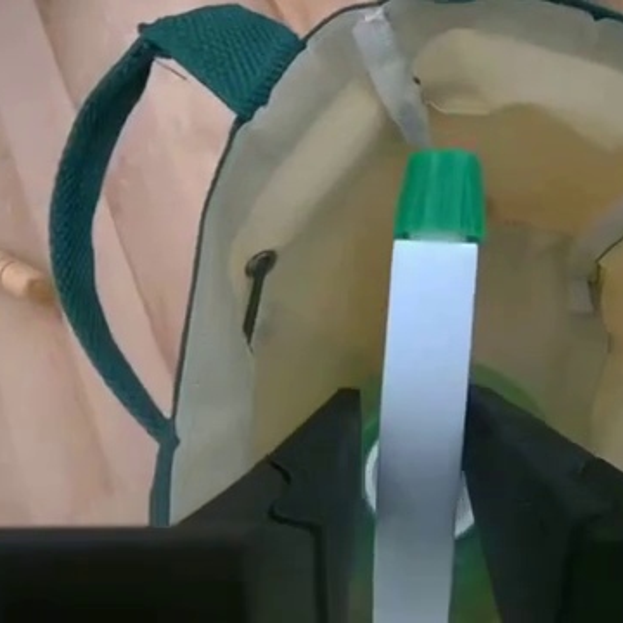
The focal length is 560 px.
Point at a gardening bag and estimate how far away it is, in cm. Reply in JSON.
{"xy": [504, 104], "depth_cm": 15.2}
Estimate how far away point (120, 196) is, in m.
0.316
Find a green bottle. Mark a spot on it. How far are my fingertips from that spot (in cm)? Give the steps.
Where the fingertips would meet: at (414, 409), depth ≈ 10.9 cm
Green bottle: at (428, 329), depth ≈ 9.4 cm
Forward = object depth − fingertip depth = 9.4 − 10.9 = -1.5 cm
Right of the fingertips ≈ 0.1 cm
Down from the fingertips ≈ -1.6 cm
Straight-line distance = √(forward² + right² + down²) = √((-1.5)² + 0.1² + (-1.6)²) = 2.2 cm
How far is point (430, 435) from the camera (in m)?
0.094
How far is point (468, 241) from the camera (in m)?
0.095
